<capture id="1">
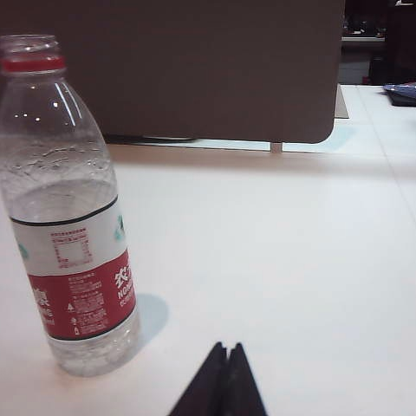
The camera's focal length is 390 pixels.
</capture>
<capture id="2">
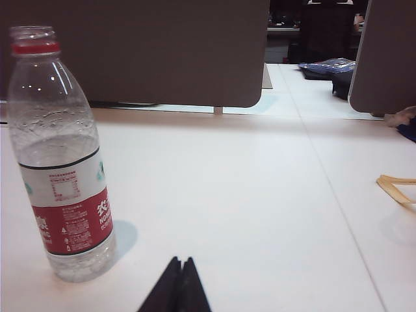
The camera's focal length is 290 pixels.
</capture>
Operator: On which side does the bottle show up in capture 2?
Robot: Left
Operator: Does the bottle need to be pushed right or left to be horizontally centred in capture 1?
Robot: Right
